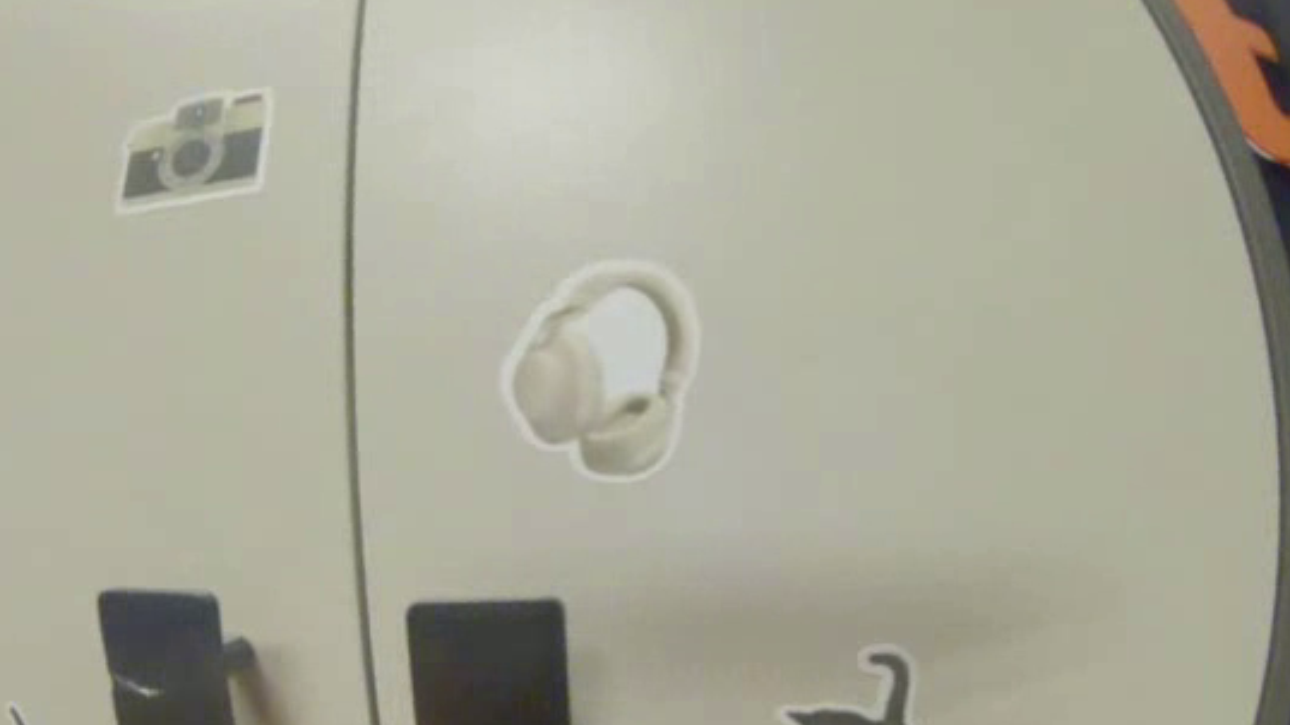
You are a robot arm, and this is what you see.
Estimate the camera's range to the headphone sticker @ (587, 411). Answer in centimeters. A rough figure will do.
18
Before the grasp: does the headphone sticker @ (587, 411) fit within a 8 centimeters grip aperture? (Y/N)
Y
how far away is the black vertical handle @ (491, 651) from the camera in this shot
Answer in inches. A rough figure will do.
6
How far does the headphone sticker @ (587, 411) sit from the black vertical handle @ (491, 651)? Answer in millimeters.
67
